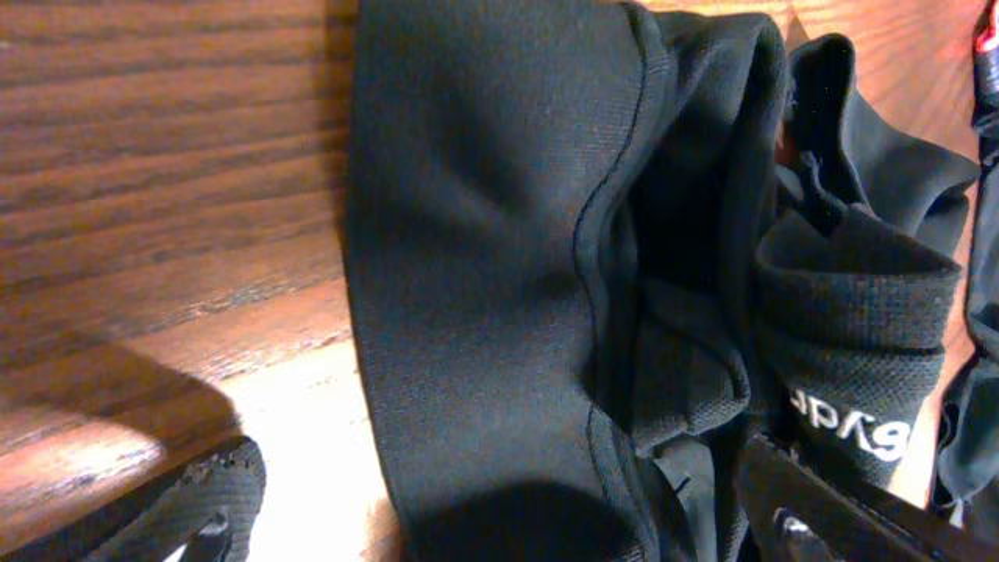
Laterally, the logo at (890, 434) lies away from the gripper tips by 7 centimeters right.
